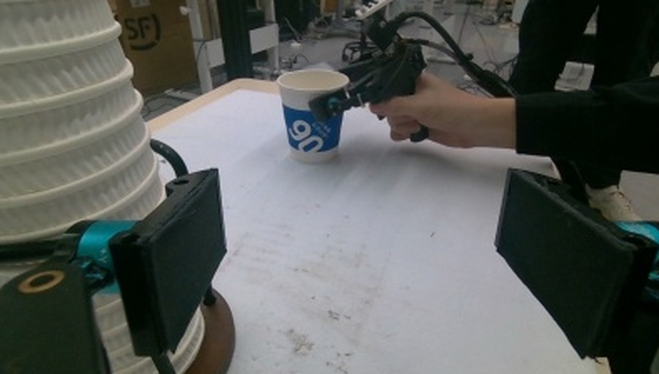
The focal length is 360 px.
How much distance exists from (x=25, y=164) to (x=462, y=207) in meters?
0.34

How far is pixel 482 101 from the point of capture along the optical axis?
0.37 meters

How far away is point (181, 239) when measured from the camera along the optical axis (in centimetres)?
7.6

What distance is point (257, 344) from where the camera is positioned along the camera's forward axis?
0.23 m

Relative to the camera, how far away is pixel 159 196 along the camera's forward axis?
16.4 cm

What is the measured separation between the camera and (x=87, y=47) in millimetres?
116

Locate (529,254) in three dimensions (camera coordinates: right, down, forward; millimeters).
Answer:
(50, 17, 90)

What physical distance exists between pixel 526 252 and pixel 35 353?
99 millimetres

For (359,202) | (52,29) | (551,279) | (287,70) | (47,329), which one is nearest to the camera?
(47,329)

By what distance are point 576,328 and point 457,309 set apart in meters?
0.19

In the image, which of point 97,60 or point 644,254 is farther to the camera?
point 97,60

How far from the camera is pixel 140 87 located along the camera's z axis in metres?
2.35

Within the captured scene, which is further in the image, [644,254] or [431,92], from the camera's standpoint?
[431,92]

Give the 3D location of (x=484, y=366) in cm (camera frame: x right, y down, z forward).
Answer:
(9.4, 10.9, 21.9)

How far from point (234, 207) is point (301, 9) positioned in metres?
3.67

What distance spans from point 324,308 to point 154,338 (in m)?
0.20

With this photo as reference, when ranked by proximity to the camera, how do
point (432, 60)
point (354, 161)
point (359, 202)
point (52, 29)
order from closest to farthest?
point (52, 29) → point (359, 202) → point (354, 161) → point (432, 60)

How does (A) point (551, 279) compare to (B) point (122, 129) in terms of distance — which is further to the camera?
(B) point (122, 129)

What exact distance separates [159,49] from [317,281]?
254.5cm

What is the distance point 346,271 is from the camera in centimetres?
28.4

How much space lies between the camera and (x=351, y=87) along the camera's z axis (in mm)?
376

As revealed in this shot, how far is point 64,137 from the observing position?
0.12 m

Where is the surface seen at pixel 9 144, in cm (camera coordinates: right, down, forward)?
(-9.7, -1.3, 10.8)
